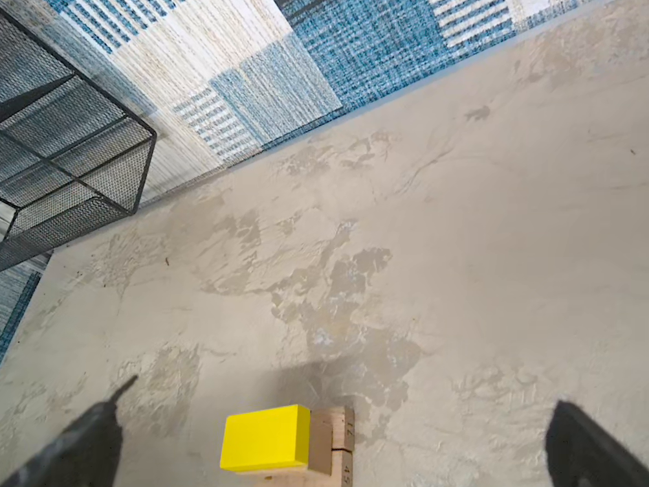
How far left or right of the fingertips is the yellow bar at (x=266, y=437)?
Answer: Left: 4.1 centimeters.
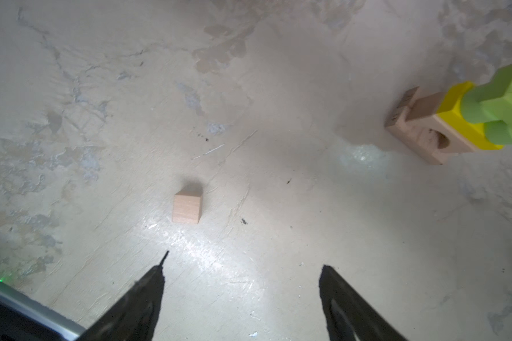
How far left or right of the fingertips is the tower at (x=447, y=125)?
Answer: Right: 19.8 centimeters.
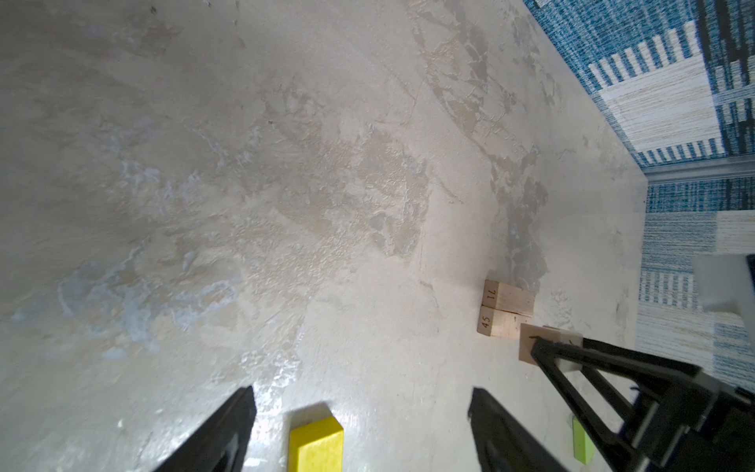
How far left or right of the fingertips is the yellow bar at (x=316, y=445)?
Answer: Left: 2.6 centimeters.
